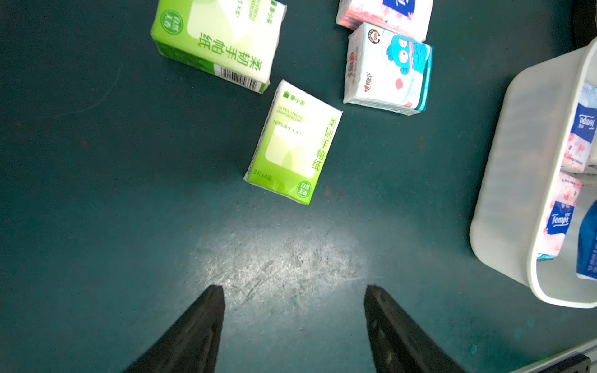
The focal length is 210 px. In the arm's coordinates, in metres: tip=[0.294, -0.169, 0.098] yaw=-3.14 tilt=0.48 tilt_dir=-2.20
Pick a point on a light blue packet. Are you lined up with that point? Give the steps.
Light blue packet: pixel (387, 68)
Going straight down, the gripper lands at: (266, 236)
Gap right in the image ≈ 0.094 m
Gap up in the image ≈ 0.128 m
Image right, in the arm's axes = (cos(yaw), sin(yaw)) = (cos(-3.14), sin(-3.14)) = (-1.000, -0.002)
Image up, in the arm's axes = (-sin(yaw), cos(yaw)) = (0.002, -1.000)
Move = gap right * image right + gap up * image up = 0.094 * (-1.000, -0.002) + 0.128 * (0.002, -1.000) = (-0.094, -0.128) m
Target = tip + move = (0.294, -0.169) + (-0.094, -0.128) = (0.200, -0.297) m
Length of the move = sqrt((-0.094)^2 + (-0.128)^2) = 0.159 m
Lined up (within 0.02 m)? 0.159 >= 0.02, so no
